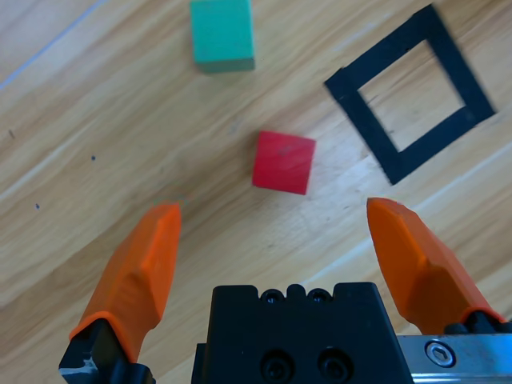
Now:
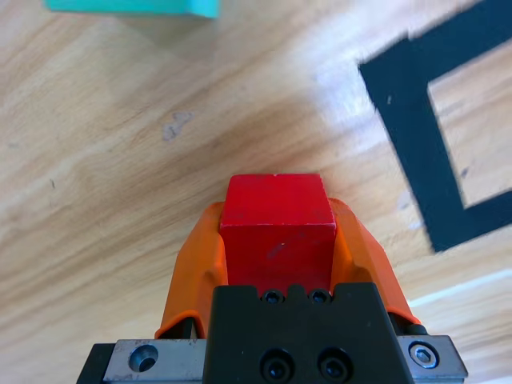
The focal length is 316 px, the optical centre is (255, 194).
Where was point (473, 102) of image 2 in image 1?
[383, 93]
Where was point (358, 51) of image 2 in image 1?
[322, 77]
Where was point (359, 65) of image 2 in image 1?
[324, 82]
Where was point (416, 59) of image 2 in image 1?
[350, 77]
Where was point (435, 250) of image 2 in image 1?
[392, 184]
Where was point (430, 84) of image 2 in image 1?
[358, 89]
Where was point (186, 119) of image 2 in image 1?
[240, 120]
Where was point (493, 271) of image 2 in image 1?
[431, 193]
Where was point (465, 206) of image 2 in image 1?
[398, 151]
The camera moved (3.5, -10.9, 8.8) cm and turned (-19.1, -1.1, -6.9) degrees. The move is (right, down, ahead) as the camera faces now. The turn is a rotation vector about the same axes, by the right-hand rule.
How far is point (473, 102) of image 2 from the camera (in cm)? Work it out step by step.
Same point in image 1: (383, 93)
Lens distortion: small
With the camera's turn undone = (383, 93) rotated by (19.1, 1.1, 6.9) degrees = (434, -23)
Parallax in y = -23 - 102 = -125 px
Pixels from centre = -23 - 194 = -217 px
Depth = (focal length · move down - pixels from centre · move ahead) / parallax = (316 · (-10.9) - (-217) · 8.8) / (-125) = (-3444.4 - (-1909.6)) / (-125) = -1534.8 / (-125) = 12.3 cm
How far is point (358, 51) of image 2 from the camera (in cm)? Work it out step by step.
Same point in image 1: (322, 77)
Lens distortion: small
With the camera's turn undone = (322, 77) rotated by (19.1, 1.1, 6.9) degrees = (367, -54)
Parallax in y = -54 - 51 = -105 px
Pixels from centre = -54 - 194 = -248 px
Depth = (focal length · move down - pixels from centre · move ahead) / parallax = (316 · (-10.9) - (-248) · 8.8) / (-105) = (-3444.4 - (-2182.4)) / (-105) = -1262 / (-105) = 12.0 cm
